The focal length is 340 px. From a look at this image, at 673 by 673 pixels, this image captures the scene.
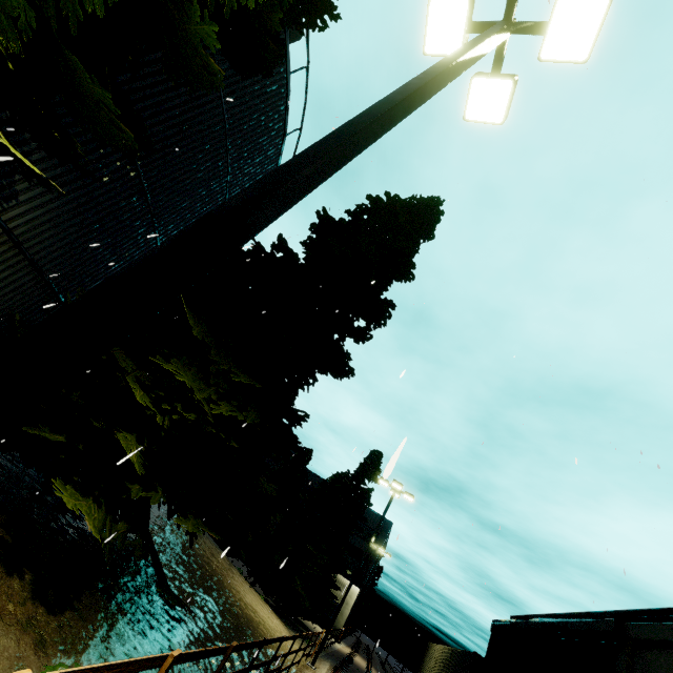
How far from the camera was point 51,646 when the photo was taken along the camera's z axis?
15.1 ft

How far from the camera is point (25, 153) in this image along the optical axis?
6.34m

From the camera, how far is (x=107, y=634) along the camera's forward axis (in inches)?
222

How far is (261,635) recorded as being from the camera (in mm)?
13320

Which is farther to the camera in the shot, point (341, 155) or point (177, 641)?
point (177, 641)

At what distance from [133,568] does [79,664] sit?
4.12m

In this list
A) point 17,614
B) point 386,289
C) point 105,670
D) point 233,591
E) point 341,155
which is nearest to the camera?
point 341,155

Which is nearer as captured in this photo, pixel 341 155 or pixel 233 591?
pixel 341 155

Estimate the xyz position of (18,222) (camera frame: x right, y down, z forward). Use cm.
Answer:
(-639, -229, 676)

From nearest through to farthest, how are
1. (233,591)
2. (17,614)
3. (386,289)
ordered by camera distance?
(17,614), (386,289), (233,591)

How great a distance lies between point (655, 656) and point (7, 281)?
12667 mm

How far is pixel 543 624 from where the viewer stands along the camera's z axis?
695 cm

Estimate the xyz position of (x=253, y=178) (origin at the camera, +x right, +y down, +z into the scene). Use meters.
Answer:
(-3.17, -6.08, 12.94)

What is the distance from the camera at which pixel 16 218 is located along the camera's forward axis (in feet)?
22.0

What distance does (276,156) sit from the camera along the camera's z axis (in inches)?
521

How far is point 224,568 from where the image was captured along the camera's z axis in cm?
1867

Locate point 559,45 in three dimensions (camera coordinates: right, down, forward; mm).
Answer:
(3157, -4108, 4754)

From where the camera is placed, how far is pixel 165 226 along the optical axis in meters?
10.4

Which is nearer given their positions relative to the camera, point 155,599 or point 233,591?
point 155,599

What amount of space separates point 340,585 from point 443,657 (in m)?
29.2

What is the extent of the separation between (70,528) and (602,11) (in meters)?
13.0

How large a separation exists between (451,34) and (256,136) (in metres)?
7.84

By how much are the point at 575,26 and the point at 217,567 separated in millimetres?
22185
